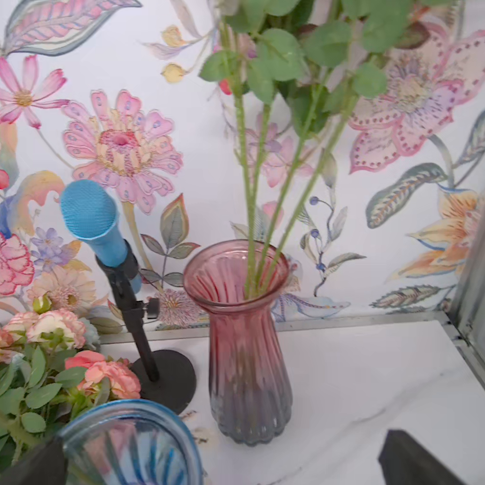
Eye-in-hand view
- If a robot misplaced the purple vase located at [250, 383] onto the blue microphone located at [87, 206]'s location, which direction in the image fixes it, right or left?
- Right
- Sweeping the purple vase closer to the blue microphone: fingers go on which side of the purple vase, left or right, in the camera view?
- Right
- Which of the blue microphone or the purple vase sits with a smaller gap to the image's lower border?
- The purple vase
